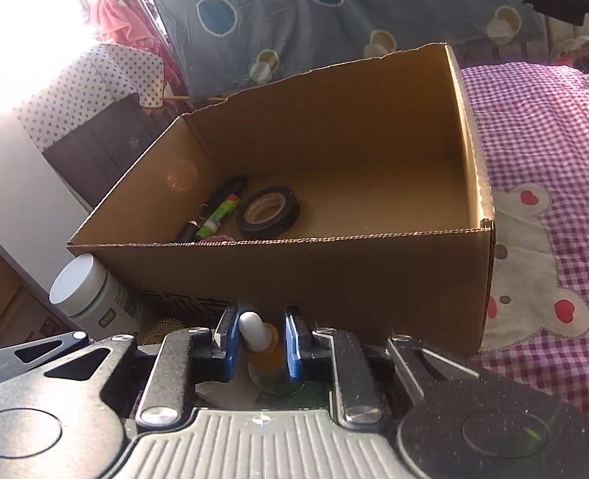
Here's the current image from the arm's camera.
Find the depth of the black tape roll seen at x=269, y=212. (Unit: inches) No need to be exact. About 14 in.
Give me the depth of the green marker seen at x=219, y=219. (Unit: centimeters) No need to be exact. Depth: 36 cm.
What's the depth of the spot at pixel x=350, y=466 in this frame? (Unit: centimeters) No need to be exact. The spot at pixel x=350, y=466 sits about 5 cm away.
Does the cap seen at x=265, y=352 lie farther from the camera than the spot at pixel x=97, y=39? no
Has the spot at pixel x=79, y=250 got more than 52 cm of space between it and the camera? no
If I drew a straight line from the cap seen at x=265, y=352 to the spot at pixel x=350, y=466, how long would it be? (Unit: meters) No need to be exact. Roughly 0.09 m.
